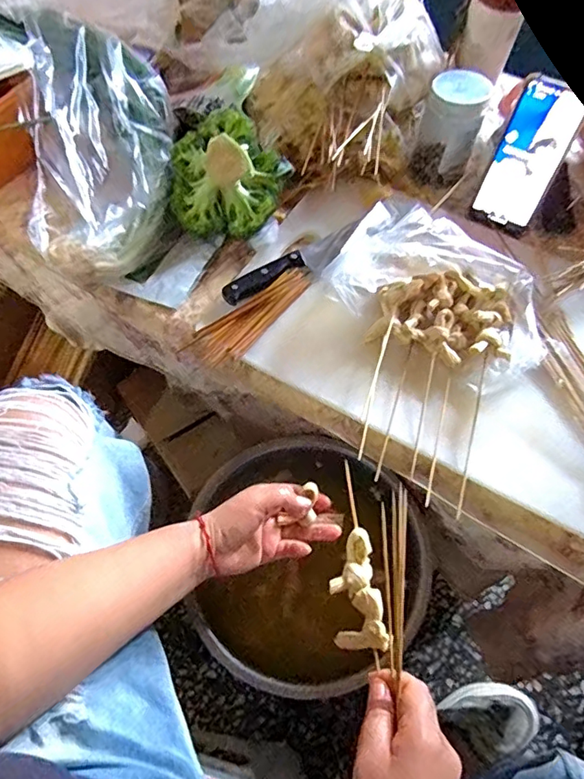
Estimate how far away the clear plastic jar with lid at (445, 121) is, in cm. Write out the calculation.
Endpoints: (467, 70), (432, 187)
True span ≈ 15.2 cm
Apparent span = √((467 - 432)² + (187 - 70)²) = 122 px
Focal length ≈ 520 px
Depth = focal length · true span / apparent span = 520 · 15.2 / 122 = 64.8 cm
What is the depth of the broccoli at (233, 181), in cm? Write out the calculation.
Endpoints: (226, 106), (226, 236)
True span ≈ 14.8 cm
Apparent span = 236 - 106 = 130 px
Depth = focal length · true span / apparent span = 520 · 14.8 / 130 = 59.2 cm
